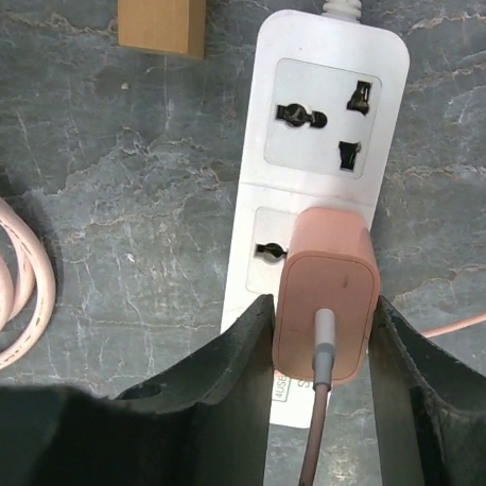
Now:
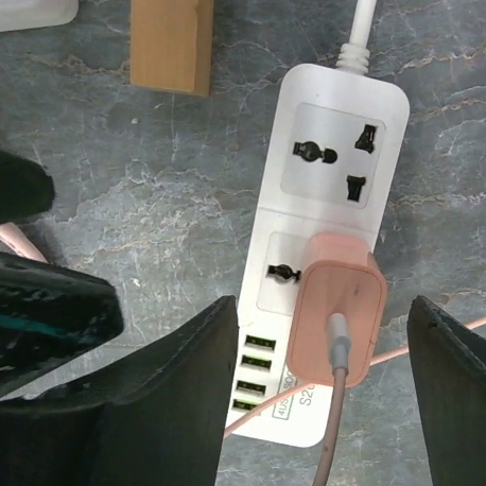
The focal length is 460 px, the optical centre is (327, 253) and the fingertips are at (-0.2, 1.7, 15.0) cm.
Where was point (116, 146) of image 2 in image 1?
[105, 114]
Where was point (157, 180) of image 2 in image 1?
[150, 150]
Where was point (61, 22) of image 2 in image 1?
out of view
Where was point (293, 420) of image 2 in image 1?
[291, 402]
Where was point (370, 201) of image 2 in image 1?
[366, 170]
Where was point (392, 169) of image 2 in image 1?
[390, 133]
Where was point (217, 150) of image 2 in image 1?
[213, 117]
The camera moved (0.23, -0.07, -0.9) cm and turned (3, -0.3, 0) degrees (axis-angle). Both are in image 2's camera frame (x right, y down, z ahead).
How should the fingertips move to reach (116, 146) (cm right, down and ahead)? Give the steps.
Same point in image 1: (105, 114)
Lens distortion: small
Corrected for the turn = (105, 114) rotated by (-3, 0.3, 0) degrees = (111, 140)
Parallax in y = 140 - 146 = -6 px, too small to triangulate
Depth by eye ≈ 20.3 cm
Right of the camera = (x - centre x) × depth / focal length = (116 - 327) × 20.3 / 460 = -9.3 cm
Down from the camera = (y - centre y) × depth / focal length = (146 - 253) × 20.3 / 460 = -4.7 cm
Offset = (right, down, depth) - fingertips = (-9.3, -4.7, 20.3) - (-0.2, 1.7, 15.0) = (-9.1, -6.4, 5.3) cm
Between the fingers? no
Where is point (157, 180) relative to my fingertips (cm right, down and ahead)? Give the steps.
Same point in image 1: (150, 150)
Lens distortion: small
Corrected for the turn = (150, 150) rotated by (-3, 0.3, 0) degrees = (155, 175)
Parallax in y = 175 - 180 = -5 px, too small to triangulate
Depth by eye ≈ 20.6 cm
Right of the camera = (x - centre x) × depth / focal length = (157 - 327) × 20.6 / 460 = -7.6 cm
Down from the camera = (y - centre y) × depth / focal length = (180 - 253) × 20.6 / 460 = -3.3 cm
Offset = (right, down, depth) - fingertips = (-7.6, -3.3, 20.6) - (-0.2, 1.7, 15.0) = (-7.4, -5.0, 5.6) cm
Between the fingers? no
